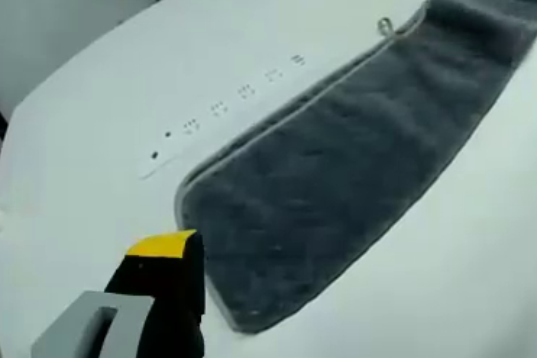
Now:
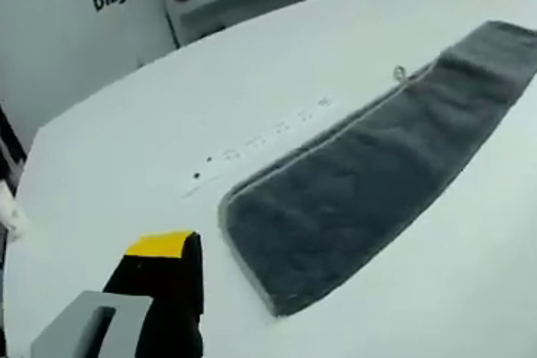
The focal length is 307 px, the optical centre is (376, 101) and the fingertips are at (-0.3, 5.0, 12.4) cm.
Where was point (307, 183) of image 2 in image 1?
[272, 165]
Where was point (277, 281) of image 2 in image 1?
[238, 293]
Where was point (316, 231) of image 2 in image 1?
[282, 229]
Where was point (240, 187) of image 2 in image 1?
[198, 172]
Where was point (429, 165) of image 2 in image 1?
[417, 142]
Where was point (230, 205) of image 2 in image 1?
[187, 195]
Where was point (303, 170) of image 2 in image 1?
[268, 148]
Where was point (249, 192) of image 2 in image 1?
[207, 178]
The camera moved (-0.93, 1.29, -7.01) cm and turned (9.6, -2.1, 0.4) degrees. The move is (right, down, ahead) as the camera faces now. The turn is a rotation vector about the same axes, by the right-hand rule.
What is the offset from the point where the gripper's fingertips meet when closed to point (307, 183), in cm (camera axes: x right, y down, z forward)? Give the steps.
Same point in image 1: (272, 165)
Lens distortion: small
With the camera's turn undone = (272, 165) rotated by (-9.6, 2.1, -0.4) degrees = (280, 221)
Parallax in y = 221 - 183 = 38 px
Pixels from centre = 221 - 101 = 120 px
Depth = (focal length * move down - pixels from centre * move ahead) / parallax = (307 * 1.29 - 120 * (-7.01)) / 38 = (396.03 - (-841.2)) / 38 = 1237.23 / 38 = 32.6 cm
Right of the camera ~ -7.6 cm
Down from the camera ~ 9.1 cm
Offset = (right, down, depth) - fingertips = (-7.6, 9.1, 32.6) - (-0.3, 5.0, 12.4) = (-7.3, 4.1, 20.2) cm
If I closed now, would that point be between the fingertips? no
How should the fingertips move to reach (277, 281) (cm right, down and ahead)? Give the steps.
Same point in image 1: (238, 293)
Lens distortion: too large to triangulate
Depth ~ 23.0 cm
Right of the camera ~ -8.8 cm
Down from the camera ~ 16.1 cm
Offset = (right, down, depth) - fingertips = (-8.8, 16.1, 23.0) - (-0.3, 5.0, 12.4) = (-8.5, 11.1, 10.6) cm
If I closed now, would that point be between the fingertips? no
